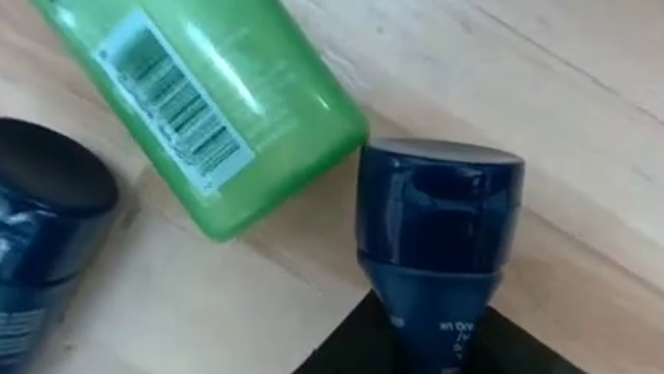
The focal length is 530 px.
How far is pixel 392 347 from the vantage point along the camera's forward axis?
79 mm

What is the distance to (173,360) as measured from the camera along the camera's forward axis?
0.124 meters

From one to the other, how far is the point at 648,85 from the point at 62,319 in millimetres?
141

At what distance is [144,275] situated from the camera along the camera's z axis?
0.401ft

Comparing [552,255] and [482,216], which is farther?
[552,255]

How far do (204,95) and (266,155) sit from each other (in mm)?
14

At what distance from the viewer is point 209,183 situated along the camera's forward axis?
0.304 ft

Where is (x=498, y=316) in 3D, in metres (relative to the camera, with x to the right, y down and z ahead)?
(0.029, 0.022, 0.088)

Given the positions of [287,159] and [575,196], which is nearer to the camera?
[287,159]

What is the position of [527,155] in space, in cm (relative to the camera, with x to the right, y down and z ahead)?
(4.3, -0.7, 11.4)

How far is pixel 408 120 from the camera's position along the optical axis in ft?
0.377

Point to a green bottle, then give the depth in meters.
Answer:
(167, 62), 0.091 meters

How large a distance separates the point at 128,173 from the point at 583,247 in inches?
4.05

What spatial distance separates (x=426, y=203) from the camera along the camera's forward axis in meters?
0.079

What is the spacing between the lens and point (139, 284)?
123 mm

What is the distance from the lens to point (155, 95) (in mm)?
92

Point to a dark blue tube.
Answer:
(431, 242)

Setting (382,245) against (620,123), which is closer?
(382,245)

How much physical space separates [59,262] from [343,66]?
0.068 metres
